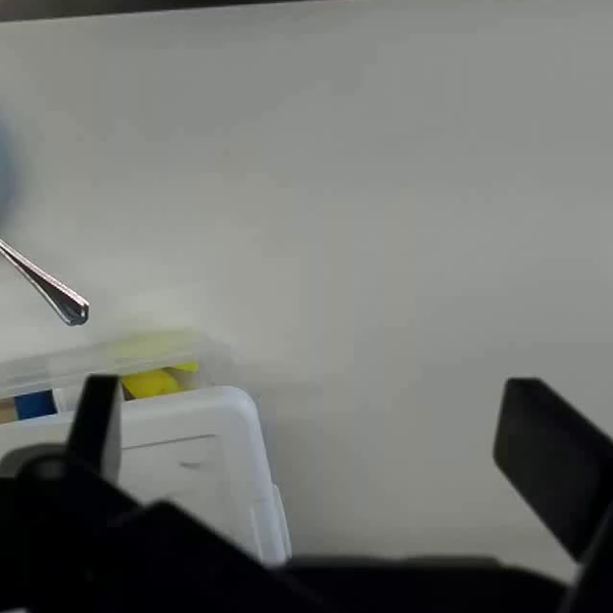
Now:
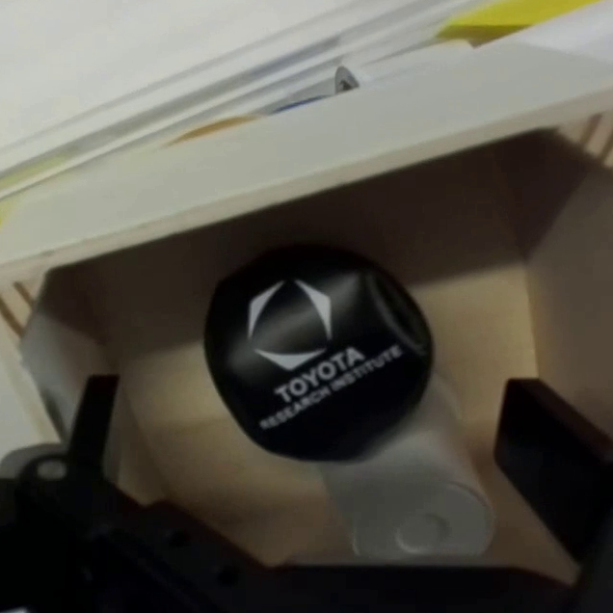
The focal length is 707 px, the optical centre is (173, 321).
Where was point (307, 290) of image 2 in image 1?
out of view
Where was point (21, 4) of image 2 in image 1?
out of view
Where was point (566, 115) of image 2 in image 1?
hidden
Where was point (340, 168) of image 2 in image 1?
out of view
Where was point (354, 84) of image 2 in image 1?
[52, 377]
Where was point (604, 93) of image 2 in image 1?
hidden
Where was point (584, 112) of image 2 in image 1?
hidden
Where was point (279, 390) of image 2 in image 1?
out of view
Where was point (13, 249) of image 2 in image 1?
out of view
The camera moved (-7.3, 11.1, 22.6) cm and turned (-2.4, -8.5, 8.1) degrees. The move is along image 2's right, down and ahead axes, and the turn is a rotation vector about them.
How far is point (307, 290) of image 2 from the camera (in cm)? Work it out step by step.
Same point in image 1: out of view, so can't triangulate
Depth by eye ≈ 16.0 cm
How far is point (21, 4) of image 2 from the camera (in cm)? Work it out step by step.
Same point in image 1: out of view, so can't triangulate
Depth by eye ≈ 29.9 cm
